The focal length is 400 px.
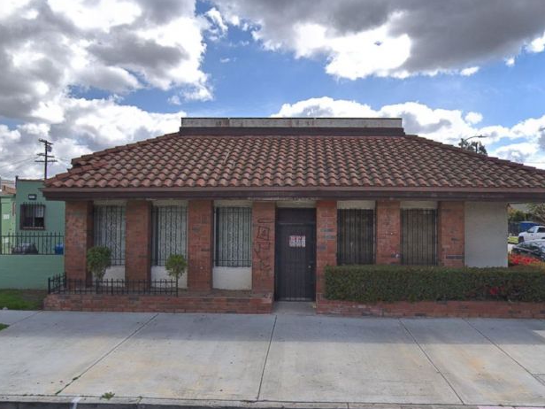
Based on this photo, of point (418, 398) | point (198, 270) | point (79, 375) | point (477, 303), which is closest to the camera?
point (418, 398)

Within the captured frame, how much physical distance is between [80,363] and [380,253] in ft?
19.6

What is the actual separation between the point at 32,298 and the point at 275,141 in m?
7.28

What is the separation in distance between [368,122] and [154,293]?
816cm

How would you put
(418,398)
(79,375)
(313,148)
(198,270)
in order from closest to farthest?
1. (418,398)
2. (79,375)
3. (198,270)
4. (313,148)

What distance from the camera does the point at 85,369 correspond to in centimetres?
545

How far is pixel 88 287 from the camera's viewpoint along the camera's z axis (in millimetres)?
9360

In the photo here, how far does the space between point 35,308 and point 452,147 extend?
35.9 feet

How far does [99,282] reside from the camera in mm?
8931

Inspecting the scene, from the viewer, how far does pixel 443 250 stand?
8.58 metres

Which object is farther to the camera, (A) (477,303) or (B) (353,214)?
(B) (353,214)

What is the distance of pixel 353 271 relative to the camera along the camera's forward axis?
7.84m

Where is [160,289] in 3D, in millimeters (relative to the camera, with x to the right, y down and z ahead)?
(-2493, 1921, 9118)

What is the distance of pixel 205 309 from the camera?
815 cm

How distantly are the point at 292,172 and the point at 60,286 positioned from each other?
5.77 metres

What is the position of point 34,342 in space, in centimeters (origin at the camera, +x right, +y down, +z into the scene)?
(-378, 222, 662)

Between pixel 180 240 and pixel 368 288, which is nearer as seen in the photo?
pixel 368 288

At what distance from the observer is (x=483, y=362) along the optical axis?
17.7 ft

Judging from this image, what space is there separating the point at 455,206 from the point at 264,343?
211 inches

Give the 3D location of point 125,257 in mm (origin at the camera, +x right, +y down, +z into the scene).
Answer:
(-3415, 1249, 9574)

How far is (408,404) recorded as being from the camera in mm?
4234

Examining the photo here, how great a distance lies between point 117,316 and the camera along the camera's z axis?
8.05 meters

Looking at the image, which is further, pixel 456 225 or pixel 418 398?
pixel 456 225
